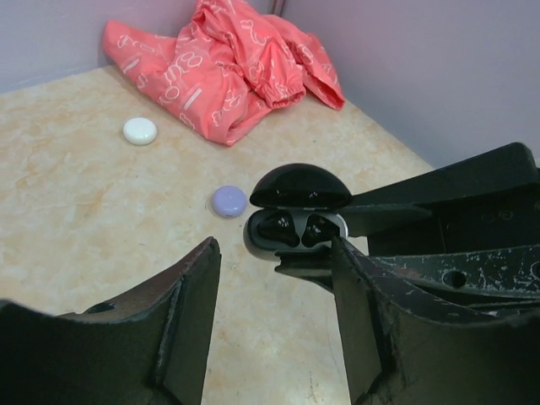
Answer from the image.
(1) Tell me by how much the lavender disc at (229, 201) is farther from the camera than the black charging case at (290, 240). Use inches. Roughly is fine. Reply in plain English.
Solution: Around 12 in deeper.
(2) Tell me by how much point (148, 94) is farther from the camera than point (275, 188). Use inches. Roughly is fine. Reply in plain English.
Solution: Around 16 in deeper.
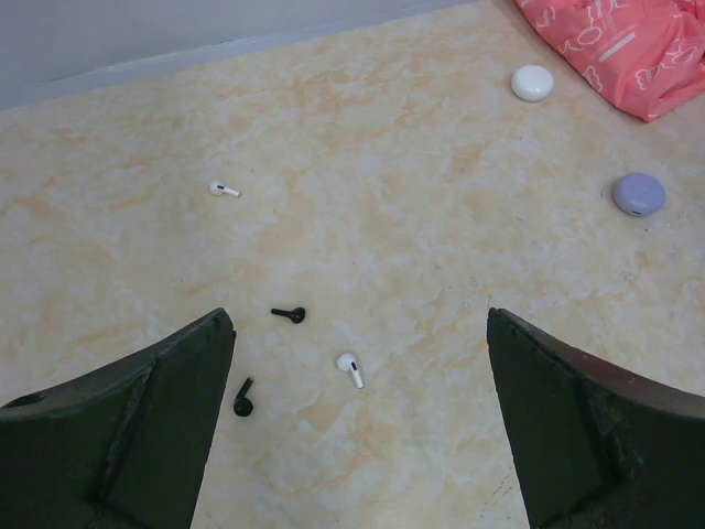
(3) Tell me by how much point (132, 163) is farther from the camera than point (90, 514). Use inches. Roughly is fine. Reply in plain English.
Solution: Around 16 in deeper.
(4) Tell me by how much point (153, 30) is farther from the camera than the black earbud at (290, 314). Use inches. Roughly is fine. Reply in plain English.
Solution: Around 5 in deeper.
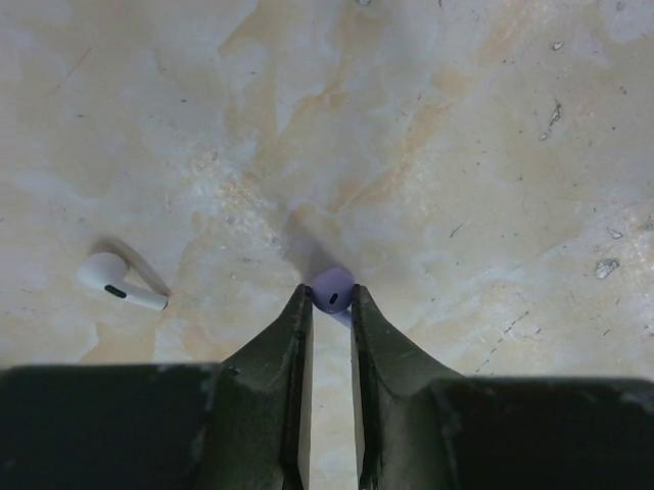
(5) Tell me by how much the purple bud at (332, 289) is farther from the camera than point (496, 96). Use inches. Roughly is fine. Reply in plain English.
Solution: Around 1 in deeper.
(6) Tell me by how much point (491, 224) is farther from the camera than point (121, 31). Use inches. Roughly is fine. Reply in plain English.
Solution: Around 1 in deeper.
